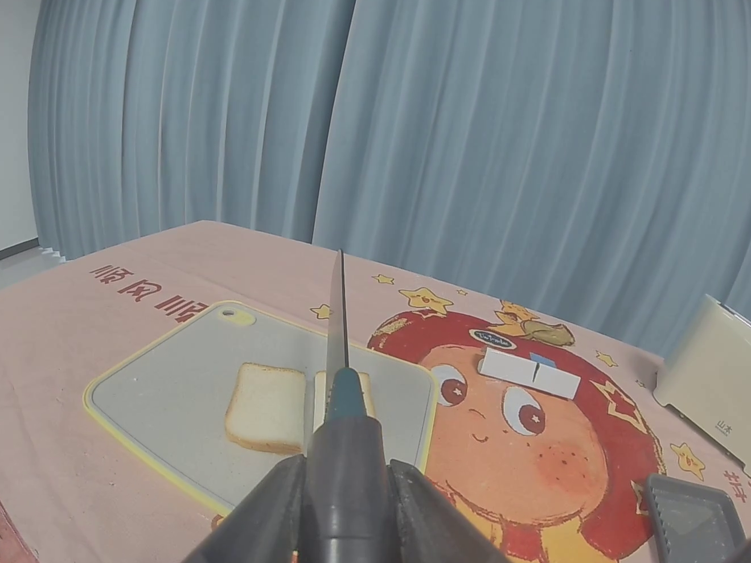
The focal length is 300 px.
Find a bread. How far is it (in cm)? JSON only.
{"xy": [265, 419], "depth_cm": 19.1}
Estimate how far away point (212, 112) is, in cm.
105.3
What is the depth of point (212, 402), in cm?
20.8
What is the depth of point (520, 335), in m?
0.392
